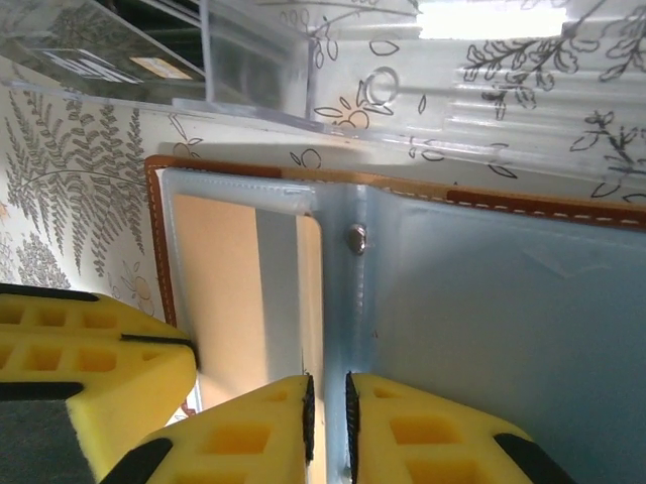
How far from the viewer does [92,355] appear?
110 millimetres

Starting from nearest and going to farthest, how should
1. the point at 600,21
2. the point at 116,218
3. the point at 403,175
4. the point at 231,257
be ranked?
the point at 600,21 → the point at 403,175 → the point at 231,257 → the point at 116,218

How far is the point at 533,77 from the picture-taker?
0.218 ft

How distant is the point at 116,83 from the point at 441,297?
10.0cm

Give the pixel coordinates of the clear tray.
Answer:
(242, 71)

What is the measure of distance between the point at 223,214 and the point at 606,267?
0.083 metres

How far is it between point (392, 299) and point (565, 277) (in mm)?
33

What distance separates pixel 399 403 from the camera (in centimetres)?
7.3

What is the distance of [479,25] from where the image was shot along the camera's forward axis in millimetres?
69

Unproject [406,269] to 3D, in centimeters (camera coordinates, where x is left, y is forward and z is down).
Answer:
(-1.6, 8.0, 0.6)

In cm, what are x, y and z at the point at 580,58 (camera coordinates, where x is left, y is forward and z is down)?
(-4.1, 6.2, -2.9)

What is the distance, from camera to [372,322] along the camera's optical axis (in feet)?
0.290

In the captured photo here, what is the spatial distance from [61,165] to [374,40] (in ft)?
0.540

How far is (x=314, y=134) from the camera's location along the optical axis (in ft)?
0.313

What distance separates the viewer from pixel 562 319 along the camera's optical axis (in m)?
0.066

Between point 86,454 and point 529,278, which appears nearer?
point 529,278

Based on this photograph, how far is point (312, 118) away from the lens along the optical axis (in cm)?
9.4

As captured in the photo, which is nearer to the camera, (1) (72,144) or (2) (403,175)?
(2) (403,175)
